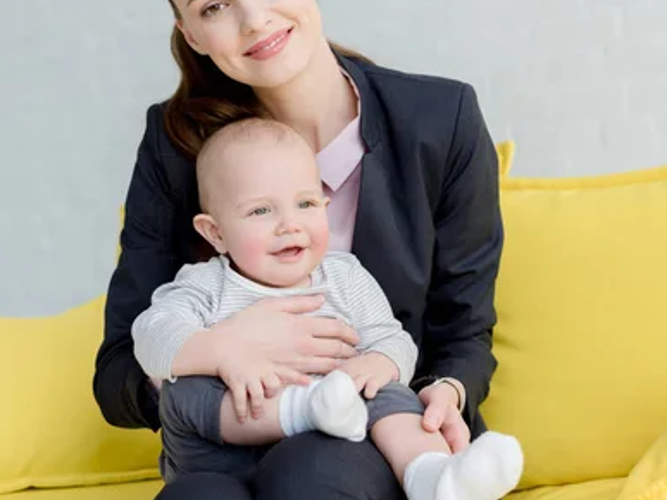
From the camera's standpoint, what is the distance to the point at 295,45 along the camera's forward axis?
170 cm

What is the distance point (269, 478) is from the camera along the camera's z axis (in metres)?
1.36

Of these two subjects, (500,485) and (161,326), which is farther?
(161,326)

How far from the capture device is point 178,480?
55.7 inches

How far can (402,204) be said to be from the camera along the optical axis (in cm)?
177

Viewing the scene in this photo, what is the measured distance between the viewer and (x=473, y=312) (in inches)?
69.7

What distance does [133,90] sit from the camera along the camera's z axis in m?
3.50

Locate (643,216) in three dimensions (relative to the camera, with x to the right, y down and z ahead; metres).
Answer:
(0.46, -0.05, 1.85)

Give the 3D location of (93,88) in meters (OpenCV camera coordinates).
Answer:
(-0.68, -0.46, 3.55)

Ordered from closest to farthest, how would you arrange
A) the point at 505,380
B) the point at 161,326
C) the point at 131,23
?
the point at 161,326 < the point at 505,380 < the point at 131,23

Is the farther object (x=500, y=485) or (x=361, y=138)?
(x=361, y=138)

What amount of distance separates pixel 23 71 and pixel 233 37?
7.00ft

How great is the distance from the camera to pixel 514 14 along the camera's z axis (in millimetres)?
2935

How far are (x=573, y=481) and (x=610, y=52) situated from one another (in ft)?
4.33

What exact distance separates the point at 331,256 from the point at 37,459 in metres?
0.70

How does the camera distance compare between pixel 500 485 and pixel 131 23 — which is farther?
pixel 131 23

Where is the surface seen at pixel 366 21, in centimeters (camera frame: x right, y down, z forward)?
(8, -57, 312)

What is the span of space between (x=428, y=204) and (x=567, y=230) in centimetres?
25

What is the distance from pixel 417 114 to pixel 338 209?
18cm

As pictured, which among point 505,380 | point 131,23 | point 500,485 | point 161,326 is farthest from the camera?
point 131,23

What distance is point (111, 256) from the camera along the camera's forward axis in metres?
3.63

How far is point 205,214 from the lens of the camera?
5.50ft

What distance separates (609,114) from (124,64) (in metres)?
1.39
